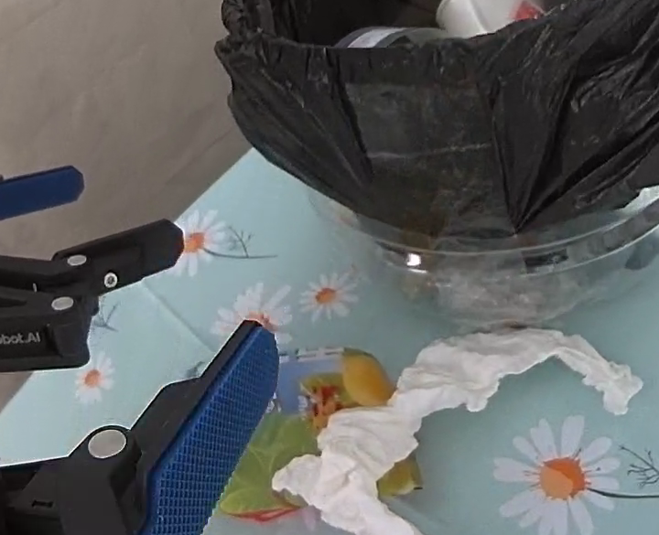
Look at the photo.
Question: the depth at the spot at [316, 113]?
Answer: 7.3 inches

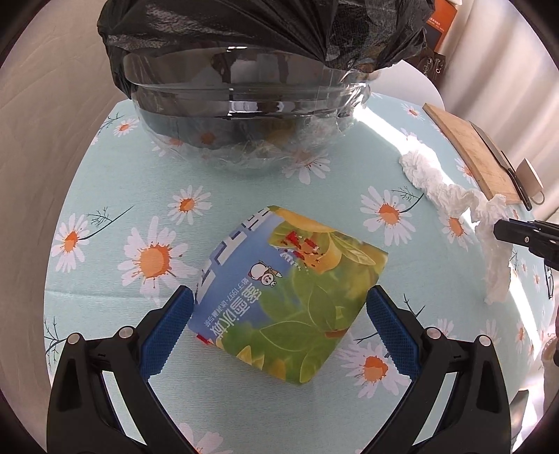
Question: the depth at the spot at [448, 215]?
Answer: 7.6 inches

